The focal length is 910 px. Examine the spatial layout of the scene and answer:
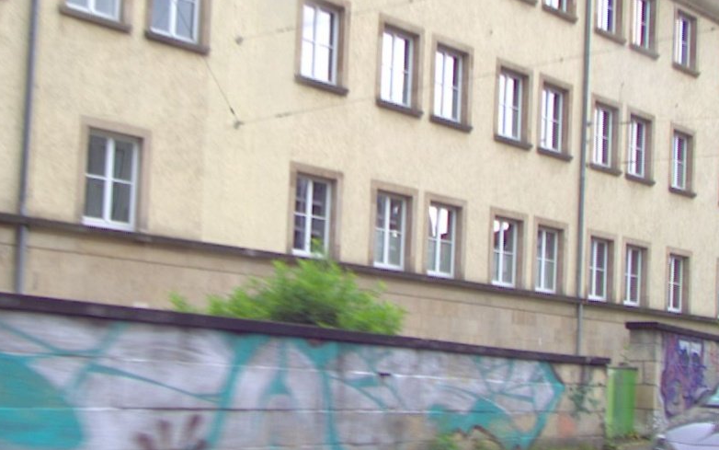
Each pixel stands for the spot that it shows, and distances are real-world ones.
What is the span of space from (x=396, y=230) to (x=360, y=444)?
596 inches

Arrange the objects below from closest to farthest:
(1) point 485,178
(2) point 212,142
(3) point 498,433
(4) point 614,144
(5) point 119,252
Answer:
(3) point 498,433
(5) point 119,252
(2) point 212,142
(1) point 485,178
(4) point 614,144

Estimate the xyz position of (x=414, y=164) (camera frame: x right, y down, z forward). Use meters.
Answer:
(1.26, -1.37, 22.68)

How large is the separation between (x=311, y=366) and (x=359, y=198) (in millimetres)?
14376

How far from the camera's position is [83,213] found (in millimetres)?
16645

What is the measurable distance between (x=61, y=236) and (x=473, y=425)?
32.5 ft

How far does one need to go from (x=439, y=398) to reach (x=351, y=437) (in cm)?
136

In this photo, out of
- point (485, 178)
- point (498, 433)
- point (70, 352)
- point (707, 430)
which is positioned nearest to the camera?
point (70, 352)

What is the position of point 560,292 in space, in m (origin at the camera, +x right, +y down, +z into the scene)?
(5.39, 1.81, 25.74)

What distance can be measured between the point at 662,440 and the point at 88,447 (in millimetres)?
4030

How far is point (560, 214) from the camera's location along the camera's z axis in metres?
26.5

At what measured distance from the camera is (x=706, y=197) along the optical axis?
31696 mm

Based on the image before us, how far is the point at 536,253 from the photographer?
25595mm

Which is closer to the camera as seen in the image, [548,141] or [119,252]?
[119,252]

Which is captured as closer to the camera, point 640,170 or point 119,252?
point 119,252

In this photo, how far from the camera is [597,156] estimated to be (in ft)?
91.6

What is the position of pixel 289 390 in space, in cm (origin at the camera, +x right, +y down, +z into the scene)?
(-54, 122, 690)

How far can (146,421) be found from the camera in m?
5.79

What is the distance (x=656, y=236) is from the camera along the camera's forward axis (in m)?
29.5

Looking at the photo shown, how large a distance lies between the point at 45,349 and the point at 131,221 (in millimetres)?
12599

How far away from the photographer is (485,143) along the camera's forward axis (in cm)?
2450

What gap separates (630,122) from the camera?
29.0 metres

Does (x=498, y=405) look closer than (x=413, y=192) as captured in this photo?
Yes
